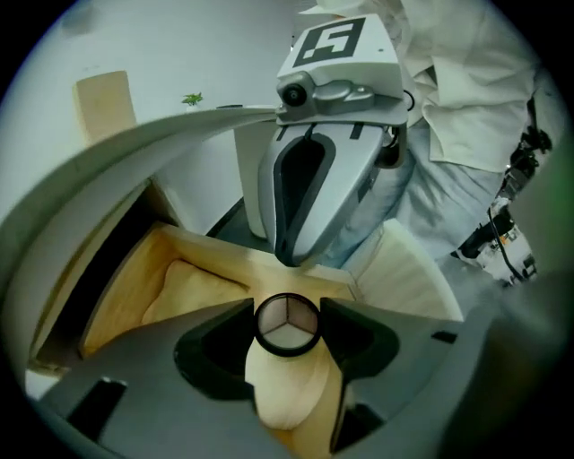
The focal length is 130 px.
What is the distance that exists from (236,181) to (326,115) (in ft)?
3.304

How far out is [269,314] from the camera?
66 mm

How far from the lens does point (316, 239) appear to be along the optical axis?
3.46 inches

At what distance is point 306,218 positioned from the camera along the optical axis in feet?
0.306

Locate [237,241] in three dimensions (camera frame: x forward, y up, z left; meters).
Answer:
(0.868, -0.071, 0.329)

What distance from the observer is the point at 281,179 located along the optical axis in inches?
4.16

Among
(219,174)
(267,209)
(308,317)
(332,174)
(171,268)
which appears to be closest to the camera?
(308,317)

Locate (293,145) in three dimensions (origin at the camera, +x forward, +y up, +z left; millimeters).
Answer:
(102, 72, -6)

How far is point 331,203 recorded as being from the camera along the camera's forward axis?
0.277 ft

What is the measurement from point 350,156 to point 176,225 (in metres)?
0.231

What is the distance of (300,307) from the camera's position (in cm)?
6.9

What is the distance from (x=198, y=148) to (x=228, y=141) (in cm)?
23.7

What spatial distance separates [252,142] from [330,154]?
0.518 meters

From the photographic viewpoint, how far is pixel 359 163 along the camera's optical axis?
0.076 meters

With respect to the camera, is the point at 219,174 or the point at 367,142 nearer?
the point at 367,142

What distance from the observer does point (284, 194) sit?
0.342 feet

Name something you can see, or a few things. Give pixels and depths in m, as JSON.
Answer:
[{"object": "round black-rimmed makeup compact", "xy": [287, 335], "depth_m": 0.059}]

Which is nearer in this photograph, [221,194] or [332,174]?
[332,174]
